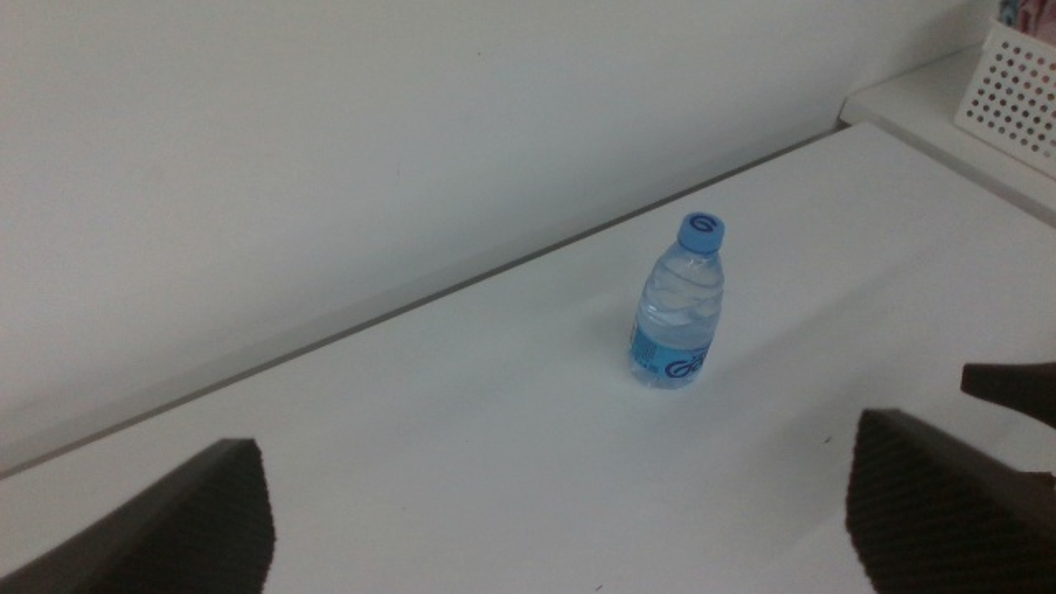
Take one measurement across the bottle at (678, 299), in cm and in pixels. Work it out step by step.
Real size ≈ 6.0 cm
Edges: (643, 291), (720, 310)
Size in the image = √((720 - 643)² + (310 - 291)²) = 79 px
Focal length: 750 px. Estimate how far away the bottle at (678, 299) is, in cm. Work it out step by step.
Distance = focal length · real size / size in the image = 750 · 6.0 / 79 = 57.0 cm
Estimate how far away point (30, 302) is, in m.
0.53
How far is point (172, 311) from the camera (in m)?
0.60
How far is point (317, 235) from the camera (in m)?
0.64
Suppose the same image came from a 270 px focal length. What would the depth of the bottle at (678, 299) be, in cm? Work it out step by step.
Distance = focal length · real size / size in the image = 270 · 6.0 / 79 = 20.5 cm
